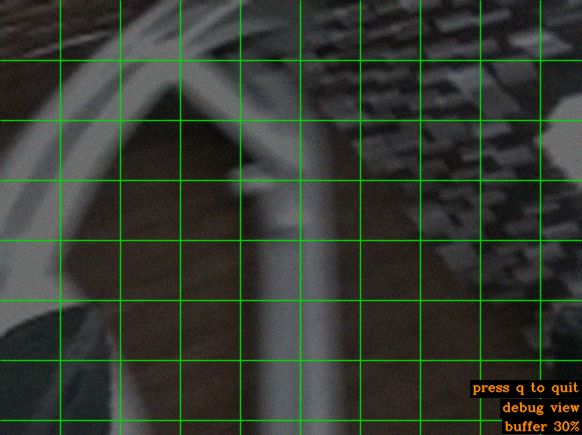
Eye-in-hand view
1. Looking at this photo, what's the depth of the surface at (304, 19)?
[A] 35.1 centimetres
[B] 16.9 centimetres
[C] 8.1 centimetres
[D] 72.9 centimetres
A
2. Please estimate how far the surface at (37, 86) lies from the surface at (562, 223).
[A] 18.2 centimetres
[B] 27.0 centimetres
A
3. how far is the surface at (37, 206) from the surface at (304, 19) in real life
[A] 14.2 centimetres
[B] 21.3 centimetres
A
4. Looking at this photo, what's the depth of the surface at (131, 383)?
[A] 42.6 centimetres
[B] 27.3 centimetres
B
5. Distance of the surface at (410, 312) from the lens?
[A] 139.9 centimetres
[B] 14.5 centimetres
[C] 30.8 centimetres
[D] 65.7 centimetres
C
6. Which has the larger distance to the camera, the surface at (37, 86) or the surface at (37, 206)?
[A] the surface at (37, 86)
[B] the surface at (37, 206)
A
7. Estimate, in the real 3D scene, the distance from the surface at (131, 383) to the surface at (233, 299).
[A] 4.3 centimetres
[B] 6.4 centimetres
A
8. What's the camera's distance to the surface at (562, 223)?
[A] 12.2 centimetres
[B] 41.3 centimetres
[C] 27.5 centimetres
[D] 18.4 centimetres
C
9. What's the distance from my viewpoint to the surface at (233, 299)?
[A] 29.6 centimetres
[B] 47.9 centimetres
A
